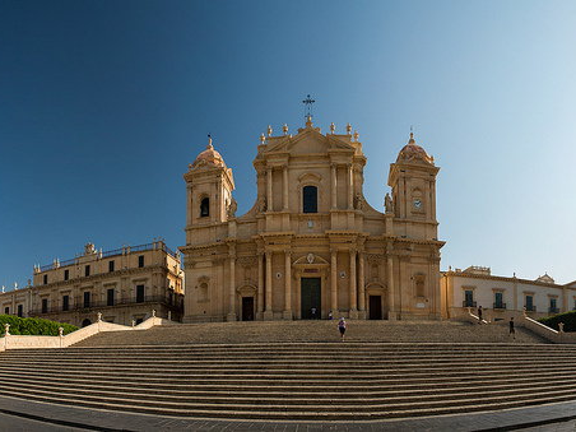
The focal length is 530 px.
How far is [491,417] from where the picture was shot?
1370cm

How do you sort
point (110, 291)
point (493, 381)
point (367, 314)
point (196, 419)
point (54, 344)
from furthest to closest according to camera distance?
1. point (110, 291)
2. point (367, 314)
3. point (54, 344)
4. point (493, 381)
5. point (196, 419)

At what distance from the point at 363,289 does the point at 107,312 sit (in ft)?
78.2

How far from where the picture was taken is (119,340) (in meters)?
26.7

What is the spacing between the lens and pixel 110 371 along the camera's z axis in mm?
19281

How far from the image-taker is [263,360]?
18.1 metres

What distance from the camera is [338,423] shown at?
1334 centimetres

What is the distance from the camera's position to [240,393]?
15.5 m

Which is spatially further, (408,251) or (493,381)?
(408,251)

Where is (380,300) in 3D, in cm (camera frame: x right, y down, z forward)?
(647, 588, 3656)

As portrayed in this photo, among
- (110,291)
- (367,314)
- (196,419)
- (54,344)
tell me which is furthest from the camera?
(110,291)

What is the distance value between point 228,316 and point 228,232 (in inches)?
233

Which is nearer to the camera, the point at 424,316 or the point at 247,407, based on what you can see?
the point at 247,407

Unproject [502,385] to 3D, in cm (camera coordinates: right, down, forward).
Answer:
(684, 540, 1651)

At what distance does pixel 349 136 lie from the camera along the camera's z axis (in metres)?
38.4

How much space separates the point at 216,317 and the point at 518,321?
19.8 meters

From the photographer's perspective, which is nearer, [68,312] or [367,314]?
[367,314]

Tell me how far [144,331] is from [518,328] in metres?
20.7

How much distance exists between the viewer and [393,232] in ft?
121

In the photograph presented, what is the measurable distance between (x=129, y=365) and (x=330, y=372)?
778 centimetres

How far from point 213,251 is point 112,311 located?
14008 mm

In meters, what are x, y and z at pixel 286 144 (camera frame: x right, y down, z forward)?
(-0.12, -5.12, 37.75)

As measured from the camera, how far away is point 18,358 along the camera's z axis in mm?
23510
